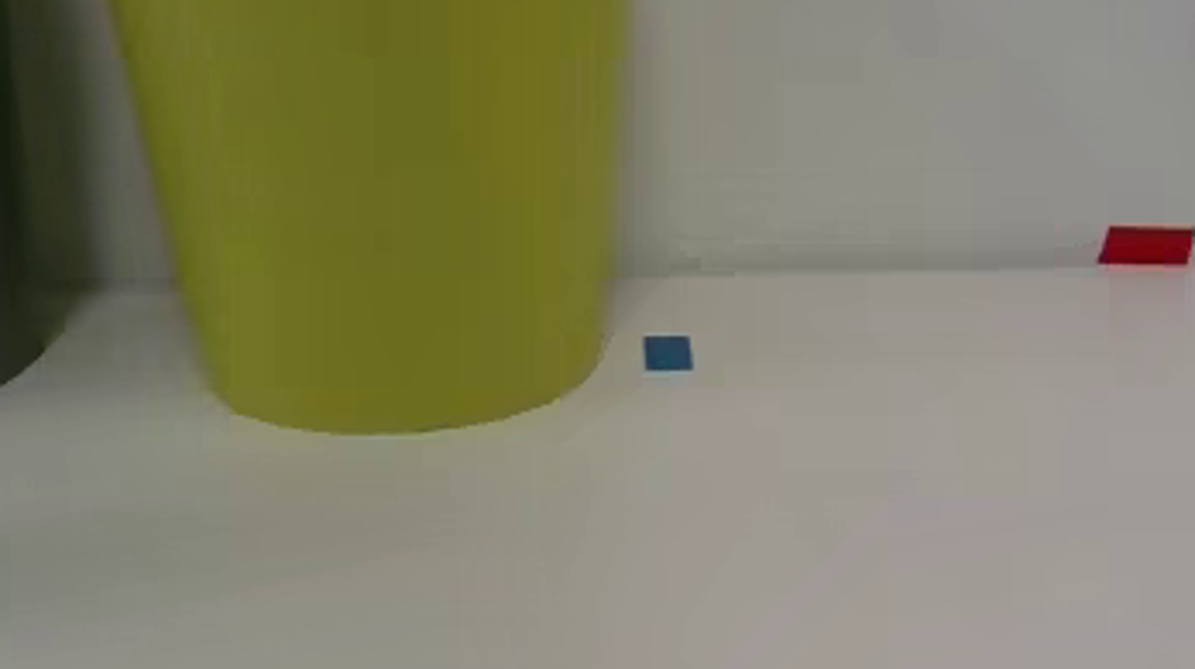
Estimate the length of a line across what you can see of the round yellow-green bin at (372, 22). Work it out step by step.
Real size ≈ 16.6 cm
Edge pixels: (128, 58), (623, 58)
Size in the image = 623 - 128 = 495 px
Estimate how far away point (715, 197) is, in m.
0.63
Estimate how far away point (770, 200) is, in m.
0.63
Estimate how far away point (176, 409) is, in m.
0.50
